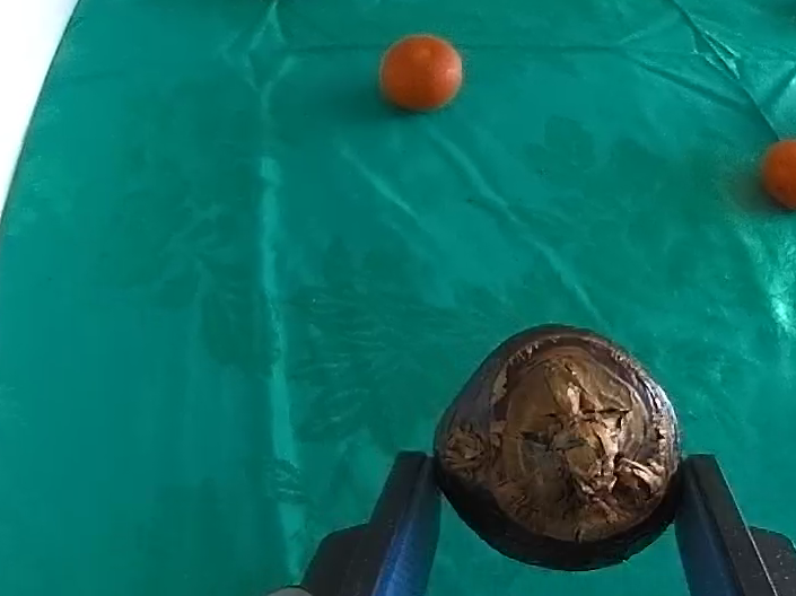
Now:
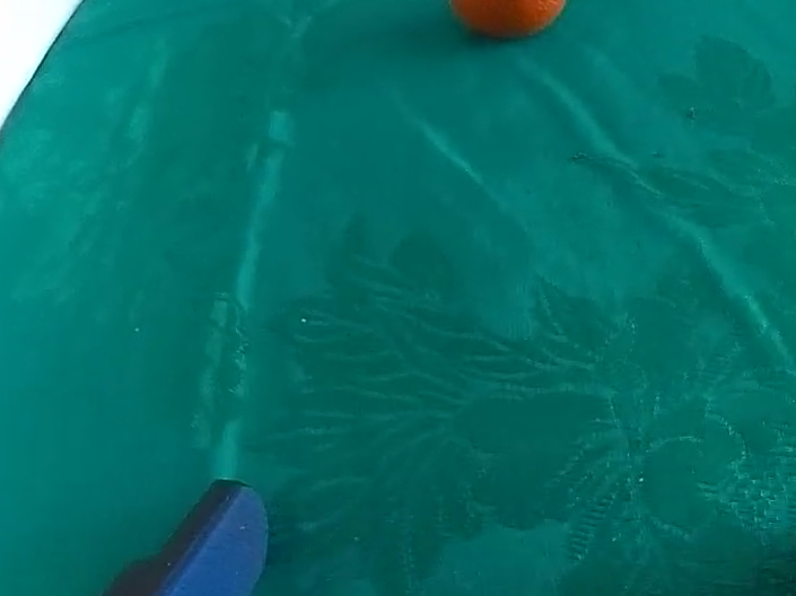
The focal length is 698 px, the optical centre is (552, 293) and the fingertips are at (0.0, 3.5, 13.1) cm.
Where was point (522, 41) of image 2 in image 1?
[429, 114]
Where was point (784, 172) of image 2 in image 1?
[602, 210]
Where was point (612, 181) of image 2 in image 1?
[494, 216]
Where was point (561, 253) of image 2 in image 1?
[467, 260]
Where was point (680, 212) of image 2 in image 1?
[536, 237]
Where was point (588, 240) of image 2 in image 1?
[482, 253]
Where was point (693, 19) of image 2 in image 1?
[546, 100]
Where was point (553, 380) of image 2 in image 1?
[469, 333]
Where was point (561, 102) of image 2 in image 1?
[458, 161]
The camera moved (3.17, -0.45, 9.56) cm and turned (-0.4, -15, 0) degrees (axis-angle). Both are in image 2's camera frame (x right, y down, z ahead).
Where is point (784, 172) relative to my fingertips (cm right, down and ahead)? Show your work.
In image 1: (602, 210)
Lens distortion: too large to triangulate
Depth: about 16.2 cm
Right of the camera: about 5.6 cm
Down from the camera: about -3.0 cm
From the fingertips = (right, down, depth) - fingertips = (5.6, -3.0, 16.2) - (0.0, 3.5, 13.1) = (5.6, -6.5, 3.1) cm
Is that point where the fingertips would close? no
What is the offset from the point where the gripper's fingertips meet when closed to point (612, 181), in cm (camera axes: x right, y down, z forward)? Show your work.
In image 1: (494, 216)
Lens distortion: small
Corrected for the turn = (494, 216) rotated by (0.4, 15, 0) degrees = (678, 210)
Shift in x = 678 - 612 = 66 px
Pixels from centre = 678 - 552 = 126 px
Depth = (focal length * move right - pixels from centre * move ahead) / shift = (698 * 3.17 - 126 * 9.56) / 66 = (2212.66 - 1204.56) / 66 = 1008.1 / 66 = 15.3 cm
Right of the camera = (x - centre x) * depth / focal length = (612 - 552) * 15.3 / 698 = 1.3 cm
Down from the camera = (y - centre y) * depth / focal length = (181 - 293) * 15.3 / 698 = -2.5 cm
From the fingertips = (right, down, depth) - fingertips = (1.3, -2.5, 15.3) - (0.0, 3.5, 13.1) = (1.3, -6.0, 2.2) cm
Is that point where the fingertips would close? no
